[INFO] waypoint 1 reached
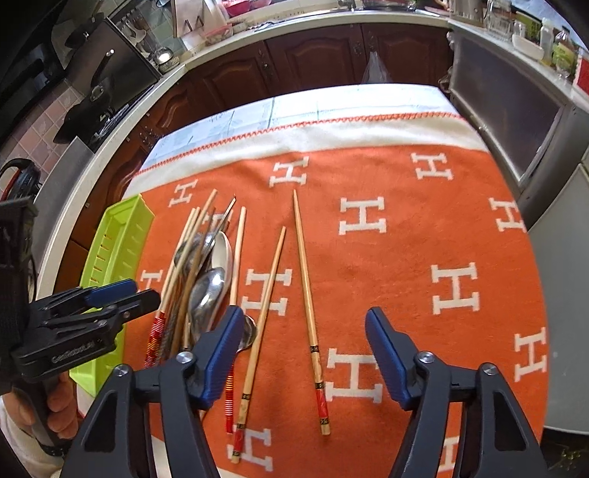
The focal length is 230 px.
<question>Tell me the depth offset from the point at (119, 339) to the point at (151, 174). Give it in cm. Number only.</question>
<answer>18.2</answer>
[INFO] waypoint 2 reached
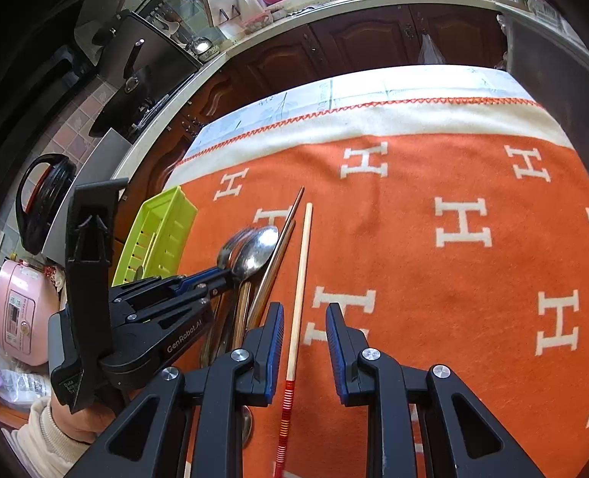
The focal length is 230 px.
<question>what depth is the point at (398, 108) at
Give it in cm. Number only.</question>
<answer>22.8</answer>
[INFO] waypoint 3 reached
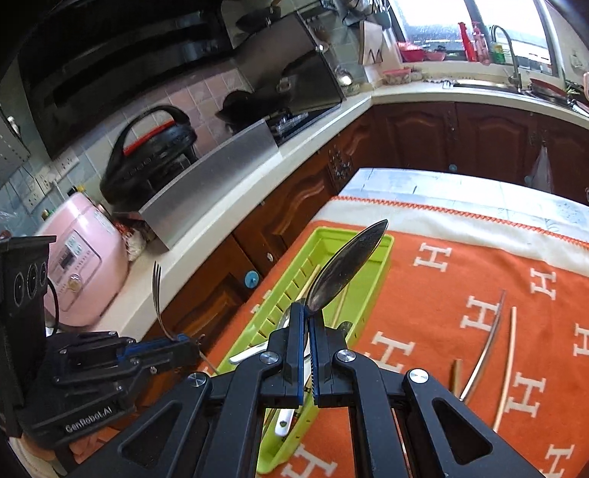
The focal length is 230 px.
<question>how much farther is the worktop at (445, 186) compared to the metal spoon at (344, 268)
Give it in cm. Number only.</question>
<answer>26.4</answer>
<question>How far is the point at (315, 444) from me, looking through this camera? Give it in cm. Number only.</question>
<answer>16.3</answer>
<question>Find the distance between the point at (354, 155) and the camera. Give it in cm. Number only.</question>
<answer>76.2</answer>
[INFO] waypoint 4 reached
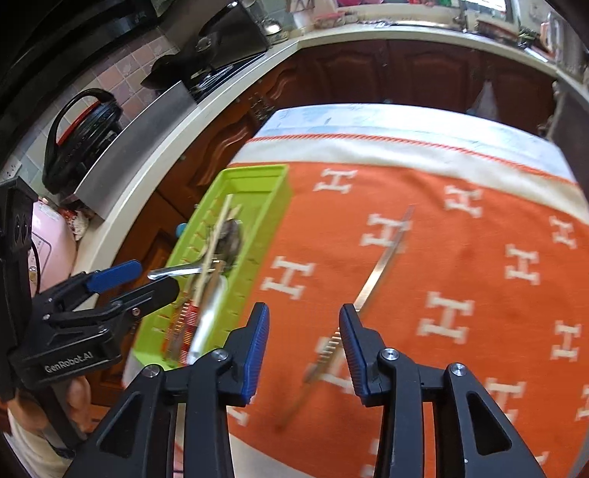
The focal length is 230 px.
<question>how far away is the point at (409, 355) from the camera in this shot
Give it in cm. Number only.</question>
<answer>17.1</answer>
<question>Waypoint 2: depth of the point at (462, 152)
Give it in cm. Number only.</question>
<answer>16.6</answer>
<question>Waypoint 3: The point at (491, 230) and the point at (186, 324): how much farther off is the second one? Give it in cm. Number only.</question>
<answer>12.3</answer>
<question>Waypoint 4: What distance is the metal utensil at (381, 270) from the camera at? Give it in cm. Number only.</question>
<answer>22.5</answer>
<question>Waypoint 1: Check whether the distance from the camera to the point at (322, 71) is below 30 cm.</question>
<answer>Nope</answer>
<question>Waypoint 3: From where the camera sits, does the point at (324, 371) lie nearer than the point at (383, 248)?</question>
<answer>Yep</answer>
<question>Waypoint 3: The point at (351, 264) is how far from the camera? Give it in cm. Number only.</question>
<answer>11.5</answer>
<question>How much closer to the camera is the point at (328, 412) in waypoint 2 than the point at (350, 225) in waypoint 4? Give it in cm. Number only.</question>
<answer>14.1</answer>
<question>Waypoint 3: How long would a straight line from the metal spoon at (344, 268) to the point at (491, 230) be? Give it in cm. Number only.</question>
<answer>30.6</answer>
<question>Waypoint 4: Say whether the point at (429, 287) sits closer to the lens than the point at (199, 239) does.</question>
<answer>Yep</answer>
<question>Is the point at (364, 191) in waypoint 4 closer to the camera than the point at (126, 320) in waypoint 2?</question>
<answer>Nope</answer>
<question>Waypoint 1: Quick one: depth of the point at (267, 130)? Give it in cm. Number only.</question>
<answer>34.3</answer>
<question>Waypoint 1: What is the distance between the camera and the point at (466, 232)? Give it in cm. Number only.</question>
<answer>18.3</answer>
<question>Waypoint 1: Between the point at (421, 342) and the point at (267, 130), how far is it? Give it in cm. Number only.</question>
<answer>35.0</answer>
